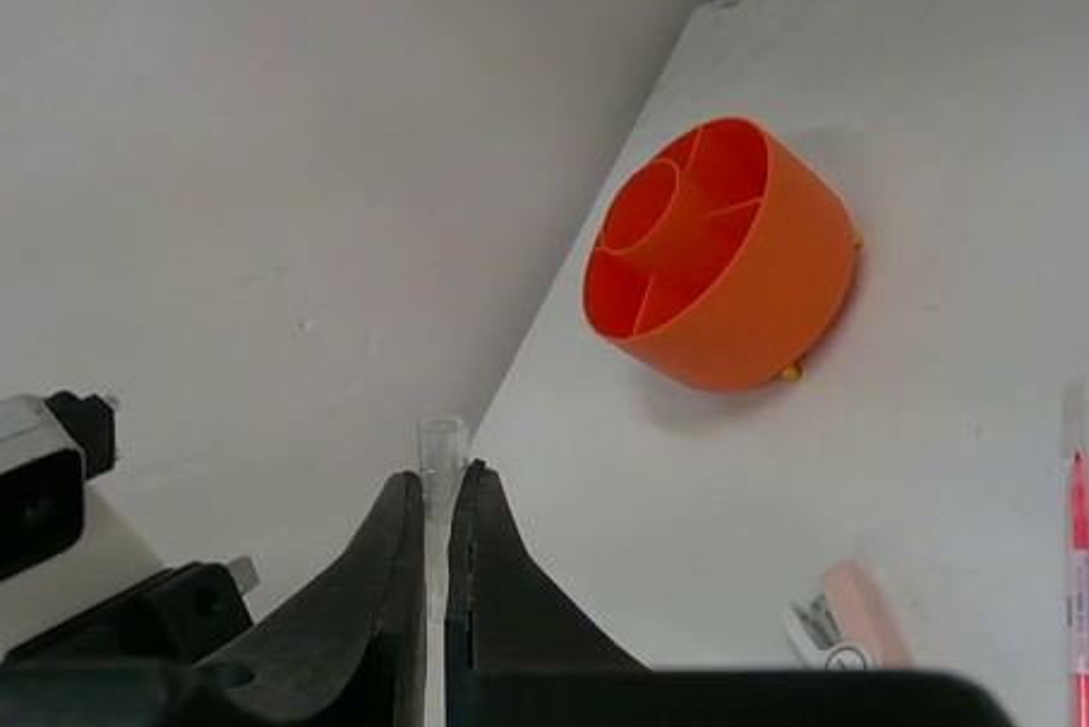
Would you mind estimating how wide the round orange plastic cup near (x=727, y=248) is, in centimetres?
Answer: 14.4 cm
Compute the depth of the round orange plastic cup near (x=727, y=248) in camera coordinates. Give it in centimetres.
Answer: 52.6 cm
